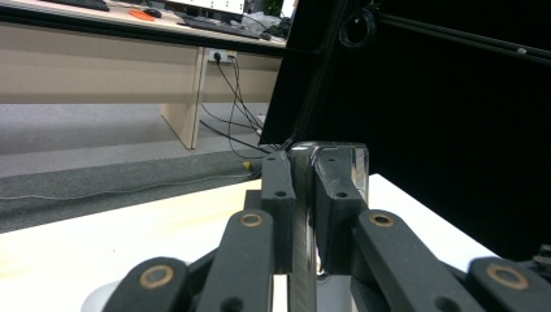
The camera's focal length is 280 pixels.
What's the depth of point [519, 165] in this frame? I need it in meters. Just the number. 0.935
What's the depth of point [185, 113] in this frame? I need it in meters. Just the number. 1.812
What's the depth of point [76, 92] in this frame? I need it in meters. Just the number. 1.356
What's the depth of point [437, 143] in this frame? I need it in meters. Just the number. 1.122
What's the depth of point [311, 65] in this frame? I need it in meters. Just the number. 1.470
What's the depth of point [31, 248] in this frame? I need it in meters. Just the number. 0.356
